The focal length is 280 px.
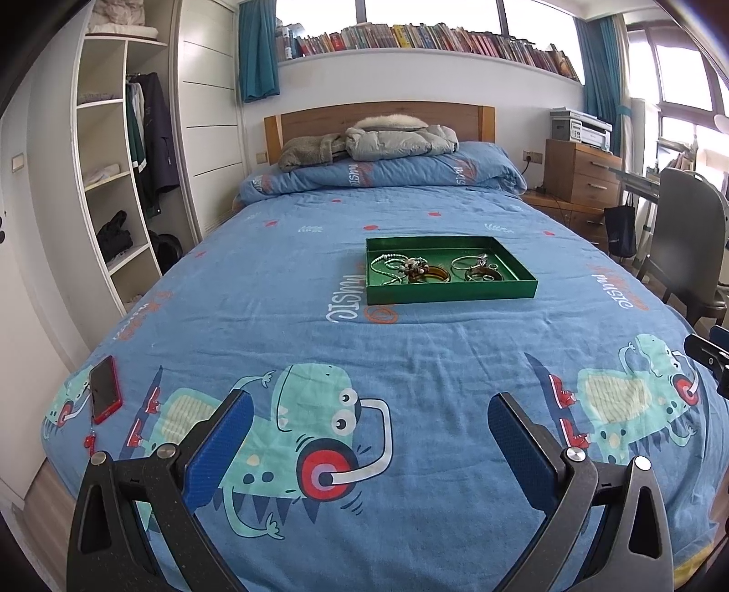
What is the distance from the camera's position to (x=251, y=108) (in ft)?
4.90

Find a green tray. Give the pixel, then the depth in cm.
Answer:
(449, 293), 43.4 cm

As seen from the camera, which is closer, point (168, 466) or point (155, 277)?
point (168, 466)

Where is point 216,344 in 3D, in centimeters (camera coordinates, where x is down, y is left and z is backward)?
(5.5, 24.5, -39.5)

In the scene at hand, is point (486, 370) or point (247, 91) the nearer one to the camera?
point (486, 370)

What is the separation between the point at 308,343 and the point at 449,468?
24.6 centimetres

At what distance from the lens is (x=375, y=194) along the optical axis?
1166 millimetres

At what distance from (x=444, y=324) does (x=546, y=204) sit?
159.5cm

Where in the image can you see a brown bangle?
[431,274]

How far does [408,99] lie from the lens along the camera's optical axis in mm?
1460

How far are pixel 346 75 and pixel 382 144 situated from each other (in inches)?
30.57

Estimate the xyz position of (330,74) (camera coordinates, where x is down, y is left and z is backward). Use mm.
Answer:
(-1574, 272, -1373)

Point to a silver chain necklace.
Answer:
(387, 267)

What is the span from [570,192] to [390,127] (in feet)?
4.03

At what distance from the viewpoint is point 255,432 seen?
0.904 feet

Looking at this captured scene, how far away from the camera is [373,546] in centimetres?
17.5

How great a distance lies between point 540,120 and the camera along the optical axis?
1.42 metres

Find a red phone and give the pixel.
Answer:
(105, 388)

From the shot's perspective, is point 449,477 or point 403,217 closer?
point 449,477

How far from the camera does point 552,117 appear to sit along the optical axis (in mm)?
1358

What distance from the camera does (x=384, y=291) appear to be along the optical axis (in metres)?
0.43
